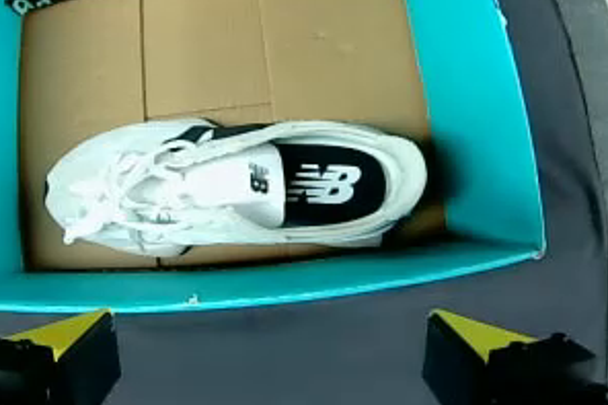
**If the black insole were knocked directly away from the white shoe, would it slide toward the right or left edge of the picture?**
right

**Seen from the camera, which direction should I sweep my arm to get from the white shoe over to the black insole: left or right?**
right

